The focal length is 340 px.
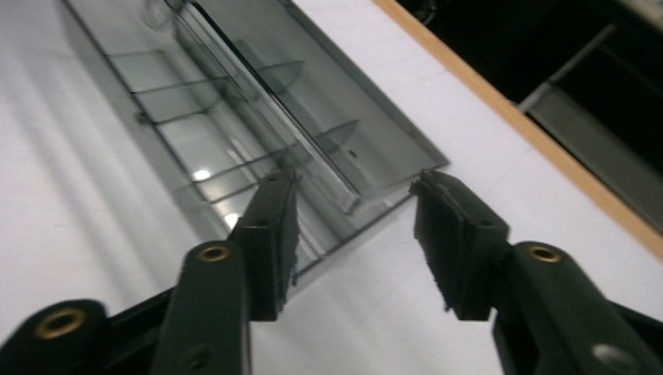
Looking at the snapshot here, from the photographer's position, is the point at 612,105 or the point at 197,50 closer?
the point at 197,50

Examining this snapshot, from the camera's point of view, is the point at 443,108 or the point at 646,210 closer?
the point at 443,108

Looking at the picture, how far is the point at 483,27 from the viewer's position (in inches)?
60.86

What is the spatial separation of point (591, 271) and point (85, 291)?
330 mm

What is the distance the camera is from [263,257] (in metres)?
0.07

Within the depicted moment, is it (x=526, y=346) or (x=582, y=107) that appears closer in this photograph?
(x=526, y=346)

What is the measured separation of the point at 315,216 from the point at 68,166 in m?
0.12

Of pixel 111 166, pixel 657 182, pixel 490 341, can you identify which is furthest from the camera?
pixel 657 182

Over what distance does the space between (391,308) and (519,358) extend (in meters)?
0.12

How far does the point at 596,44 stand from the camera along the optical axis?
1.23 metres

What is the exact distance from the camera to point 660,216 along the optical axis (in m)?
1.29

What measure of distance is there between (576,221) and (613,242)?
0.04 meters

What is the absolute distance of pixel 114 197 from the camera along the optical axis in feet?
0.52

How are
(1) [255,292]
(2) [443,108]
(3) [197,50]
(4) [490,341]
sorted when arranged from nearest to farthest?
(1) [255,292], (4) [490,341], (3) [197,50], (2) [443,108]

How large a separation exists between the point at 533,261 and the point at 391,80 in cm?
27.4

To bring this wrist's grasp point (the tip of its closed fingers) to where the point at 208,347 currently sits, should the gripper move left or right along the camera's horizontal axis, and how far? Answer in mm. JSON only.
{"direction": "left", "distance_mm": 27}

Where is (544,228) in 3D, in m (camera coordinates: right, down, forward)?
(0.174, 0.033, 0.272)

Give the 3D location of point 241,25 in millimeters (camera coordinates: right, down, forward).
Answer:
(-65, -119, 248)

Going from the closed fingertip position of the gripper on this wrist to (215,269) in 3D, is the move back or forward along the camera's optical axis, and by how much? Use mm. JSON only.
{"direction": "back", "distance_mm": 47}

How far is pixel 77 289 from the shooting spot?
0.434 ft

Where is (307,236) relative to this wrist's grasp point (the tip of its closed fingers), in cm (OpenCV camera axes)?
(-2.1, 1.8, 7.0)

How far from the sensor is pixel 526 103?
1.46 m

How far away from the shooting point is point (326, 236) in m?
0.19

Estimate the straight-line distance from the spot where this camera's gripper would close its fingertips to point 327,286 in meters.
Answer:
0.07

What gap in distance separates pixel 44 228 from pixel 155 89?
0.10 meters

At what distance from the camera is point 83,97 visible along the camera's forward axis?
182 millimetres

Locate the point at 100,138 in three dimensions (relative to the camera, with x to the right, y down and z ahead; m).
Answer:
(-0.118, -0.026, 0.173)
